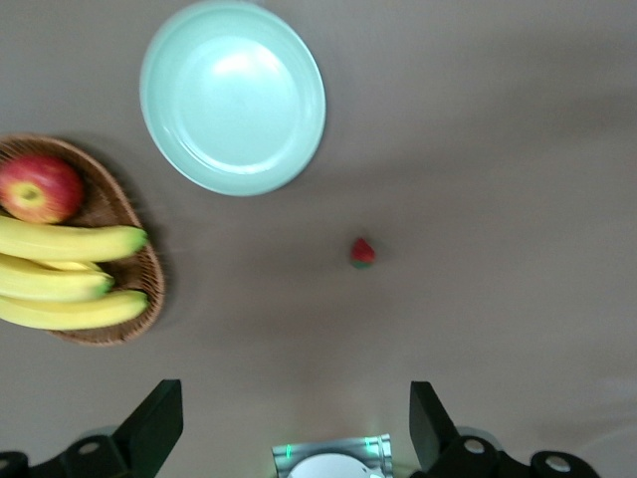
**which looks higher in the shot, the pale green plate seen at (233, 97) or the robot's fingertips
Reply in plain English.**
In the shot, the pale green plate seen at (233, 97) appears higher than the robot's fingertips.

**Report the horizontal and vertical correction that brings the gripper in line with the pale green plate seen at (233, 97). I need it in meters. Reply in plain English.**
About 0.088m to the left and 0.201m up.

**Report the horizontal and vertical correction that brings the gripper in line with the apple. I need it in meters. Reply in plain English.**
About 0.288m to the left and 0.100m up.

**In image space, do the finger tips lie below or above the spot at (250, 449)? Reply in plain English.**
The finger tips appear above the spot at (250, 449) in the picture.

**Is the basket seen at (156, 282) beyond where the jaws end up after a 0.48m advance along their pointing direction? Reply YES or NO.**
NO

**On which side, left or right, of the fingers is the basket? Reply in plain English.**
Confirmed: left.

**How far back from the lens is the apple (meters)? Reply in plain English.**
Around 0.404m.

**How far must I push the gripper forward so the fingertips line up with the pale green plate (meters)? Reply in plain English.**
0.282m from the fingertips.

